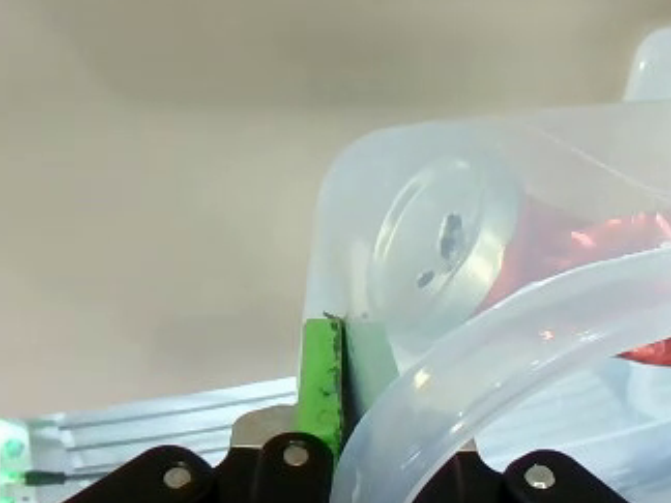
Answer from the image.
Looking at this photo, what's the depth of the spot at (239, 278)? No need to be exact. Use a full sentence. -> The range from the camera to the spot at (239, 278) is 38 centimeters.
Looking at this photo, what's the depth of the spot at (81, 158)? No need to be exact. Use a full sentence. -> The range from the camera to the spot at (81, 158) is 32 centimeters.
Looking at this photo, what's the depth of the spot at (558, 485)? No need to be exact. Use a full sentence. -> The range from the camera to the spot at (558, 485) is 11 centimeters.
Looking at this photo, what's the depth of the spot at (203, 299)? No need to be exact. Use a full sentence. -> The range from the camera to the spot at (203, 299) is 38 centimeters.
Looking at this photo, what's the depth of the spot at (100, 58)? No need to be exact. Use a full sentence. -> The range from the camera to the spot at (100, 58) is 30 centimeters.
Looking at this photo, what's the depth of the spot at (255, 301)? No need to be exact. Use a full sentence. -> The range from the camera to the spot at (255, 301) is 39 centimeters.
